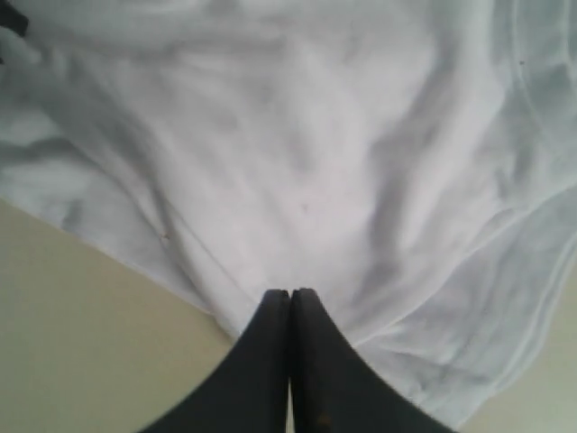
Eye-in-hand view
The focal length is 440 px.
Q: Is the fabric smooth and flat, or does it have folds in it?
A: It is rumpled, with soft folds and creases running across it.
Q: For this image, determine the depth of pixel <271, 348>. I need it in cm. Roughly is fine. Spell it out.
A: Nine centimetres.
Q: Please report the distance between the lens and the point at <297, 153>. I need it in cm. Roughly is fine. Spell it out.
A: Nineteen centimetres.
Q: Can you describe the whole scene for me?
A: A piece of white or pale grey cloth lies loosely spread over a plain, beige-tan surface, filling most of the upper part of the view. A dark, pointed shape, likely part of the gripper, comes up from the bottom edge, and a small dark object shows at the upper left edge. The image is a bit blurry.
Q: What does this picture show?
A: It shows a crumpled white cloth on a plain beige surface, seen from above with a dark gripper-like shape at the bottom.
